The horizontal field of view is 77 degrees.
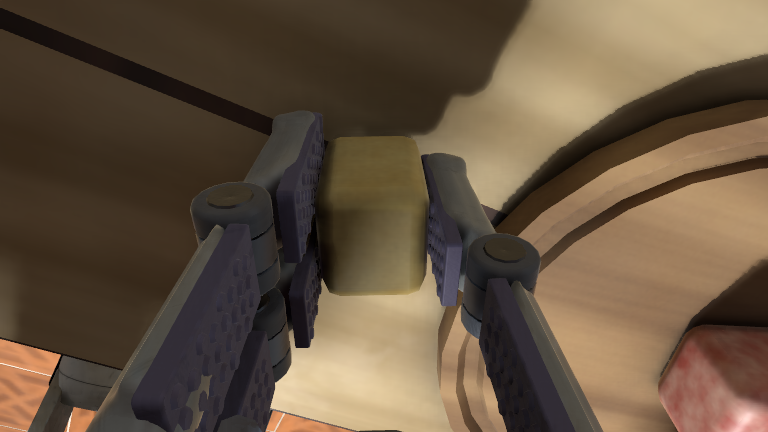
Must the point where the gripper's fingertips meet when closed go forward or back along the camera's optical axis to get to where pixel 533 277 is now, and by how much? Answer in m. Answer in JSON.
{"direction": "back", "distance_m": 0.036}

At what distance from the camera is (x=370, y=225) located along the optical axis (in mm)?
117

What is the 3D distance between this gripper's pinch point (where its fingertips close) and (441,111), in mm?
54

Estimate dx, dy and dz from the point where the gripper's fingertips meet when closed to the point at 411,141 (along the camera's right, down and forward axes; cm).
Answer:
(1.1, -2.0, 0.8)

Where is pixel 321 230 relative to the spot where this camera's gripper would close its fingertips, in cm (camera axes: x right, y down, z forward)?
(-1.2, 0.5, -1.4)

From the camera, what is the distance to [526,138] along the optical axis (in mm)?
173

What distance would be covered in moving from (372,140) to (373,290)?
43mm

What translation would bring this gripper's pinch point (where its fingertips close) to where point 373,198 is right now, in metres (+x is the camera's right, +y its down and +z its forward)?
(0.001, -0.003, -0.018)

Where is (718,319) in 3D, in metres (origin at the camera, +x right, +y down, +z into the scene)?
(0.137, 0.042, 0.197)

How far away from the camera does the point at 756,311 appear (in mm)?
195

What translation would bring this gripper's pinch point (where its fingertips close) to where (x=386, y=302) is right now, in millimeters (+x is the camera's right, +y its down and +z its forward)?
(4, 40, 79)

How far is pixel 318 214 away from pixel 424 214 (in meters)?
0.026

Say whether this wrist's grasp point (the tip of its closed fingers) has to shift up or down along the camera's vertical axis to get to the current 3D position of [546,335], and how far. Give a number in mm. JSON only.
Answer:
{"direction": "down", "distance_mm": 22}

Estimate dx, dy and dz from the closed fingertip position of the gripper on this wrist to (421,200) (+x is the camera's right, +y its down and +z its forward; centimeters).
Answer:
(1.2, -0.2, -1.7)

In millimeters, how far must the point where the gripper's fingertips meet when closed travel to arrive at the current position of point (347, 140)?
23

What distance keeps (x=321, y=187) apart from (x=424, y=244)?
0.098 feet

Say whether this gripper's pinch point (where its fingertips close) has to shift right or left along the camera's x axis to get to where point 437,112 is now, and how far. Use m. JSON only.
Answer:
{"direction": "right", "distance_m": 0.022}

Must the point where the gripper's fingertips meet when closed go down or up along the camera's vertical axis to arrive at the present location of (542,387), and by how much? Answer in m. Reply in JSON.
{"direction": "down", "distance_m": 0.027}

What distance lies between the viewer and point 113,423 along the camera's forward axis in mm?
55

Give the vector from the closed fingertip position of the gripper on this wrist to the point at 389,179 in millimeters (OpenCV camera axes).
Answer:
(4, -8, -15)
